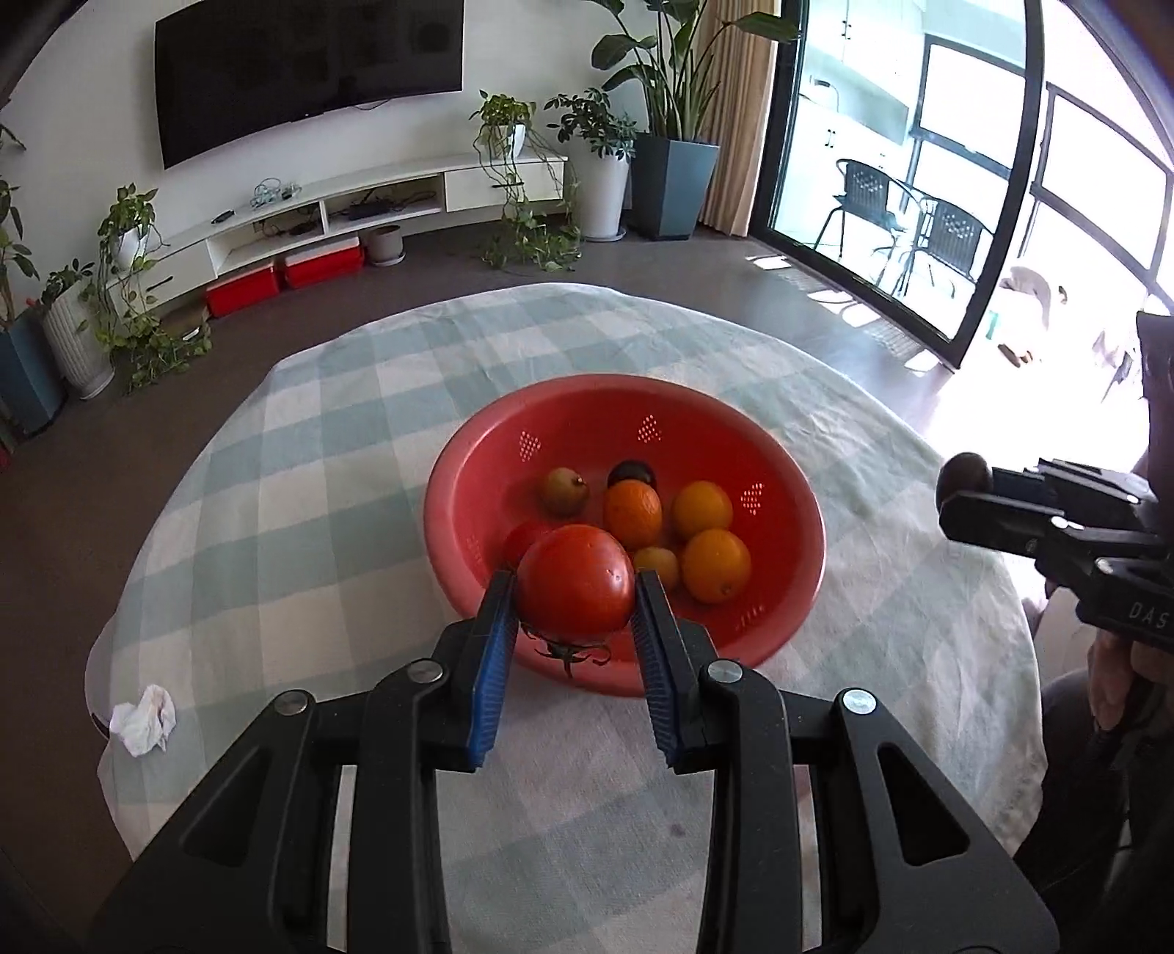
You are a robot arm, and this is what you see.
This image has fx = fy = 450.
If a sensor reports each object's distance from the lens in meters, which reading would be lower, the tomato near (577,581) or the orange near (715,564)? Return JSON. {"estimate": "the tomato"}
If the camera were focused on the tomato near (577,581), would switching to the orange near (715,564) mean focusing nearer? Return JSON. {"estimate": "no"}
